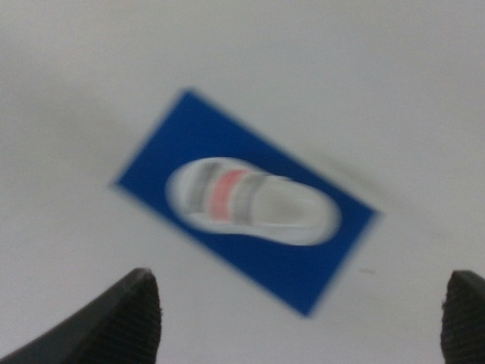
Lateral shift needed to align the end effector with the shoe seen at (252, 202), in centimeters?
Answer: left 2.7 centimeters
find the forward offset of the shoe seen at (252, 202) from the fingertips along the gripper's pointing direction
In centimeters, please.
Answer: approx. 22.8 centimeters
